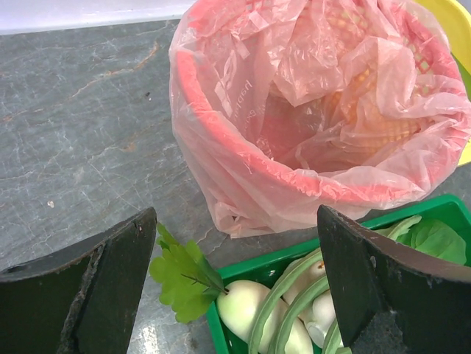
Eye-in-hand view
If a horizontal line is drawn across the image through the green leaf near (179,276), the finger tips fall above it.
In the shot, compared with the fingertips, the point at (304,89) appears higher.
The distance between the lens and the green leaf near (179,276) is 9.9 inches.
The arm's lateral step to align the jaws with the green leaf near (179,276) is 2.0 inches left.
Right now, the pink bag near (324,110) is 10.1 inches from the gripper tips.
